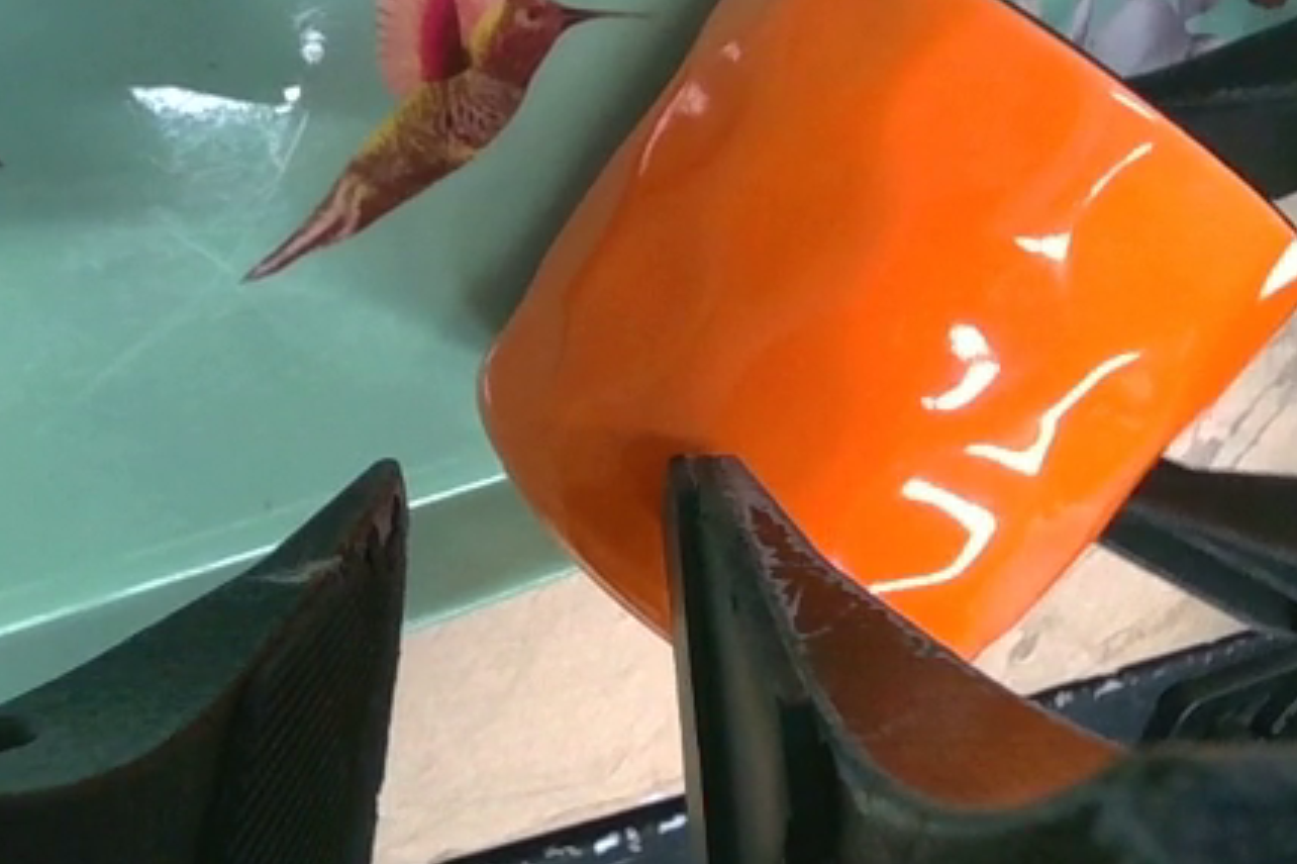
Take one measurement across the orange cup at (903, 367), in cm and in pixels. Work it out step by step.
Real size ~ 7.7 cm
Edges: (617, 152), (1106, 519)
Size in pixels = sqrt((1106 - 617)**2 + (519 - 152)**2) = 611 px
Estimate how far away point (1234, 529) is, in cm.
19.6
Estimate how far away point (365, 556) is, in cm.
11.5
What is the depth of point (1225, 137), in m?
0.22
